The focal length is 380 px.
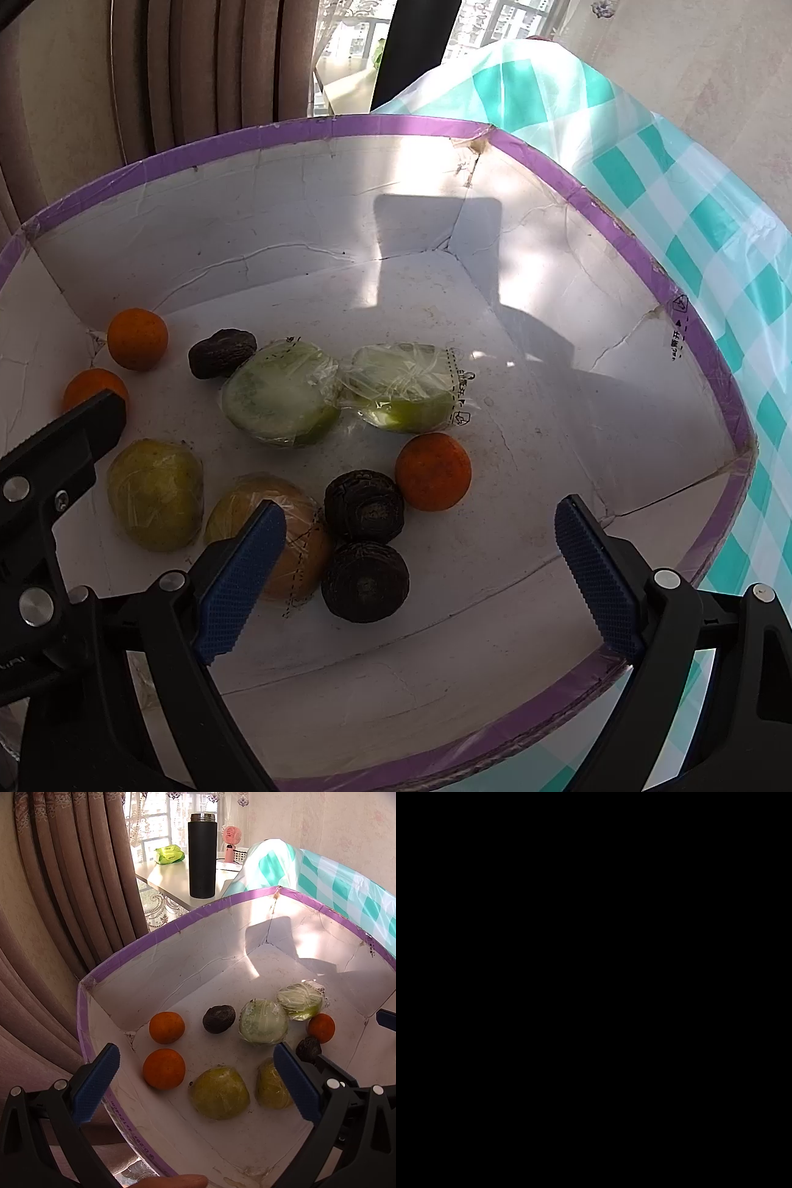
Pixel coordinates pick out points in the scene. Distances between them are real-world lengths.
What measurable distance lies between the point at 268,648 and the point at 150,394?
0.540ft

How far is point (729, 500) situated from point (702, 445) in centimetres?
5.0

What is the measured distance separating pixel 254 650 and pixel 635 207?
1.493 ft

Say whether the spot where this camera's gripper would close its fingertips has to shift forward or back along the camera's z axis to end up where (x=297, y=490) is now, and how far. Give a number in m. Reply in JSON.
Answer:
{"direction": "forward", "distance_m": 0.043}

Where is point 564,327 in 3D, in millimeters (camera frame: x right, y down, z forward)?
(103, -43, 212)

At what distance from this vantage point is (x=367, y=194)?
0.222 m

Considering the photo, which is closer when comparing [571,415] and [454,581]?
[454,581]

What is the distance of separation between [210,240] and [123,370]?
0.104 meters

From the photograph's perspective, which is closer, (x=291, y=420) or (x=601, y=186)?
(x=291, y=420)

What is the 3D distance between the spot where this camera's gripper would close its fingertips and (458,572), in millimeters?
76

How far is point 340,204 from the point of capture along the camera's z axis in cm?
22.2

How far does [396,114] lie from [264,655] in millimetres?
302

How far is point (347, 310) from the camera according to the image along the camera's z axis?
25.0 cm

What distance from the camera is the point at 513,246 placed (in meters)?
0.229

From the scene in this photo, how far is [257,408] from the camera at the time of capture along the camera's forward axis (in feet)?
0.563

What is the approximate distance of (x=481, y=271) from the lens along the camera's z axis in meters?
0.264

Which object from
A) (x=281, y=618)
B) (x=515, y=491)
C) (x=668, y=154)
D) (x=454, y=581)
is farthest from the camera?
(x=668, y=154)

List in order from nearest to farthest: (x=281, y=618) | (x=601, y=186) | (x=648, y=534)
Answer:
(x=648, y=534), (x=281, y=618), (x=601, y=186)

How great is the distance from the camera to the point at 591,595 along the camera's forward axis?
77 mm

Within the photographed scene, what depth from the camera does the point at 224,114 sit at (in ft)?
1.564

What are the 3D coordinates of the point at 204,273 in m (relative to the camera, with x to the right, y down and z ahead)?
(-0.132, -0.084, 0.223)

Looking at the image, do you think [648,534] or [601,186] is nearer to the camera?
[648,534]

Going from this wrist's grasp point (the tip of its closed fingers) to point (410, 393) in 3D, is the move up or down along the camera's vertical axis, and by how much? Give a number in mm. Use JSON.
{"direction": "up", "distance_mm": 41}

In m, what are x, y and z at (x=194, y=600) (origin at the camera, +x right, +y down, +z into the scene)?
(-0.045, 0.044, 0.065)

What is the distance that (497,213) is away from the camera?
22.9 centimetres

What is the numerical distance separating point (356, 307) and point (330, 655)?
0.698 feet

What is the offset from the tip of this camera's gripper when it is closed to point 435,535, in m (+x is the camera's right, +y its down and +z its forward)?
(0.010, 0.034, 0.059)
